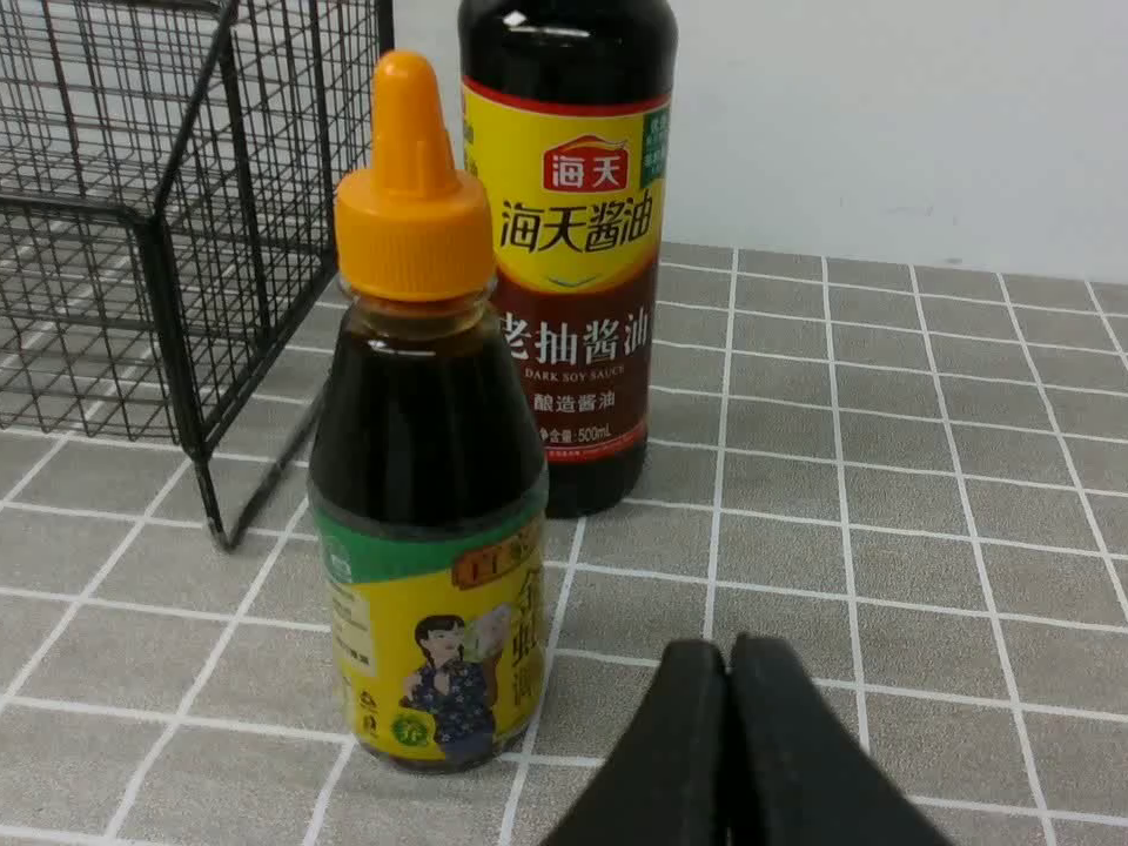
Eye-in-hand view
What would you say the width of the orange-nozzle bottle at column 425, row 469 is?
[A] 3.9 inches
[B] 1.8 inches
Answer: B
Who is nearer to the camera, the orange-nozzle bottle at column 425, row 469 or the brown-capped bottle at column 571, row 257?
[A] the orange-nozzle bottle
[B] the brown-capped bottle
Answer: A
